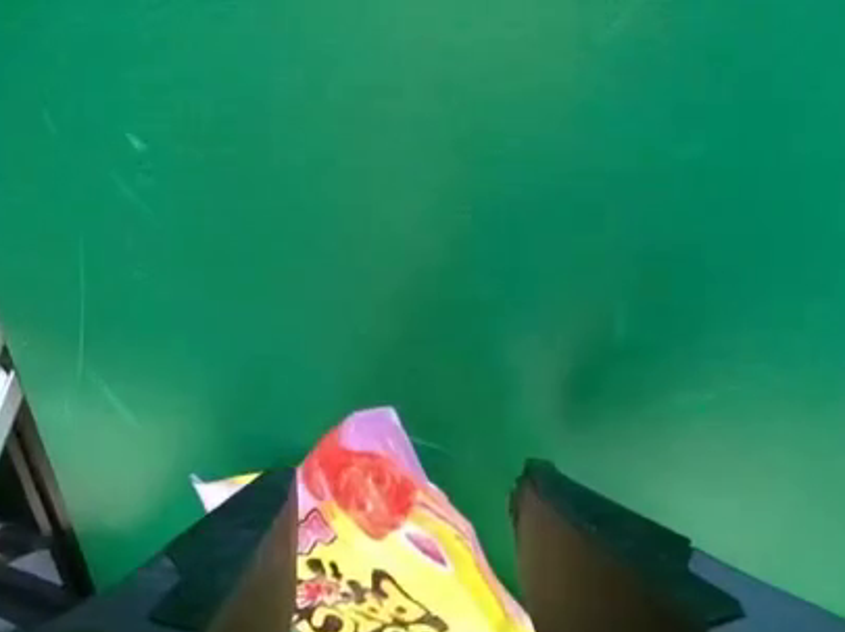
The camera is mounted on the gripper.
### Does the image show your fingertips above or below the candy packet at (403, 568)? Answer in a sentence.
In the image, the fingertips are above the candy packet at (403, 568).

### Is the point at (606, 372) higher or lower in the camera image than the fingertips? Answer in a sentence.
The point at (606, 372) is higher in the camera image.

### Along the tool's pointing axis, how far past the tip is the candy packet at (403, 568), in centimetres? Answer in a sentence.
Along the gripper's pointing direction, the candy packet at (403, 568) lies ahead of the fingertips by 1.1 centimetres.

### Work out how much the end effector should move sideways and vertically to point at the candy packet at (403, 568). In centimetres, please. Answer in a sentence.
Lining up the fingers on the candy packet at (403, 568) means moving them 0.0 centimetres left and 2.2 centimetres down.

